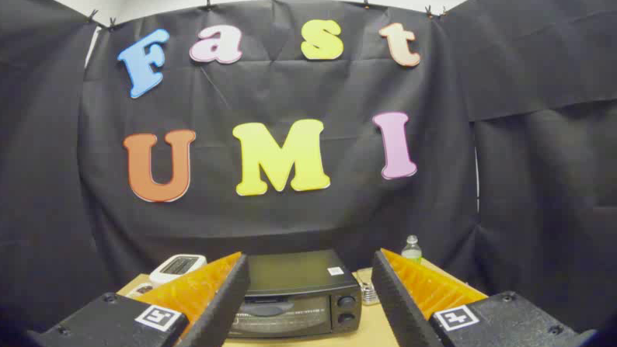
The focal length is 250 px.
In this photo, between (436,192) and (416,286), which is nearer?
(416,286)

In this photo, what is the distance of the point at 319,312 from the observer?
1.420 ft

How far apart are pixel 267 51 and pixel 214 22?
363 mm

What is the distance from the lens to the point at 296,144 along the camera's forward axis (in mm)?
960

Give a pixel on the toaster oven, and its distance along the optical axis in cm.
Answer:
(298,297), 42.4 cm

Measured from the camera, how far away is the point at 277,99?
98.2 centimetres

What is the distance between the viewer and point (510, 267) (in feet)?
2.51

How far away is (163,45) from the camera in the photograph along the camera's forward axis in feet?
3.03

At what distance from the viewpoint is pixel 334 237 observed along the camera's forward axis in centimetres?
91.0

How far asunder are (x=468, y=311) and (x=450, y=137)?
1.15 m

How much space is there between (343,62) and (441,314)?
3.853 ft

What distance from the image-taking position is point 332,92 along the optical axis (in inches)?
40.41

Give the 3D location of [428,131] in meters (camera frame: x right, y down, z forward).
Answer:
(0.534, -0.210, 1.031)

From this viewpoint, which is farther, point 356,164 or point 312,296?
point 356,164

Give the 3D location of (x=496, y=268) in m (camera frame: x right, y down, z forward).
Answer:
(0.849, 0.511, 0.848)

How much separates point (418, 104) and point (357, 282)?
0.92 m

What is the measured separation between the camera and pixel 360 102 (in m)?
1.02

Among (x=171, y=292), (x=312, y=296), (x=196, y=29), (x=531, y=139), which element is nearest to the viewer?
(x=171, y=292)
